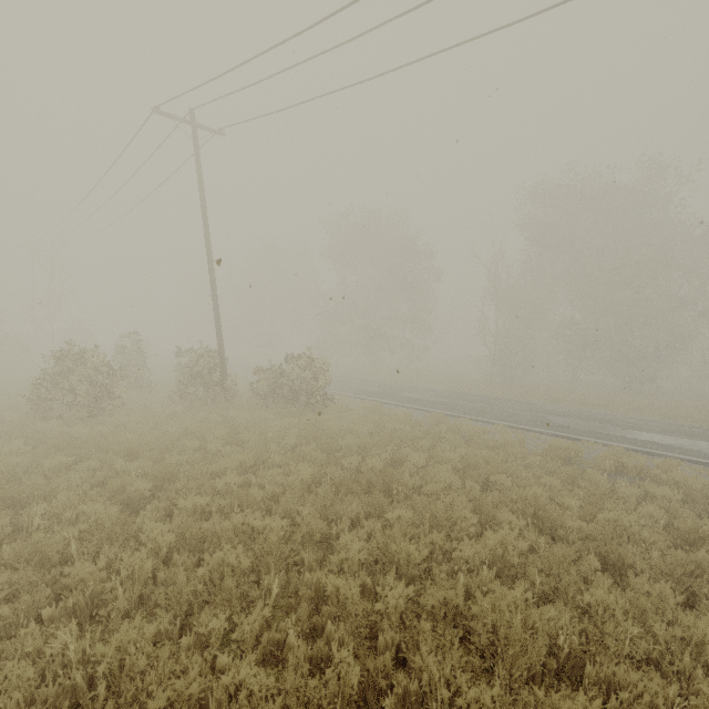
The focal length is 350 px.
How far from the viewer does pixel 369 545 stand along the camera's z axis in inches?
230

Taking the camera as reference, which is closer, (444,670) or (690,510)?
(444,670)

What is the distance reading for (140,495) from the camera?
724 cm

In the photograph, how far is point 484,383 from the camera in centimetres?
2769

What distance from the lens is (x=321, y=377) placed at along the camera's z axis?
1595 centimetres

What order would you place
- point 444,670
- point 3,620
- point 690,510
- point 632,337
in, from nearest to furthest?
point 444,670 < point 3,620 < point 690,510 < point 632,337

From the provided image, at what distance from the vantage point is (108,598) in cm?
457

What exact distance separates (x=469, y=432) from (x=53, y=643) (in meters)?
12.3

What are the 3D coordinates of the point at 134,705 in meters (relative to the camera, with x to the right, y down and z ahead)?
(-2.03, 3.23, 3.27)

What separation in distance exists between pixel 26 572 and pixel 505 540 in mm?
6935

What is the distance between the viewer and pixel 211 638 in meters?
4.17

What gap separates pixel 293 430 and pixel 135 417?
18.6 ft

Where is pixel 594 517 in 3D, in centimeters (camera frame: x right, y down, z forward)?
(479, 326, 708)

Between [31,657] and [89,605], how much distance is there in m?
0.77

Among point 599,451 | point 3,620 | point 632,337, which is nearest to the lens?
point 3,620

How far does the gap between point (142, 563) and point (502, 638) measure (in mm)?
4524

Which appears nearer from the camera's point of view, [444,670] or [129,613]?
[444,670]

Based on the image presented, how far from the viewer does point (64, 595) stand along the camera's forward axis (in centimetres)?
486

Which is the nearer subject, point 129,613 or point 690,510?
point 129,613

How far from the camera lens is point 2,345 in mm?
26141
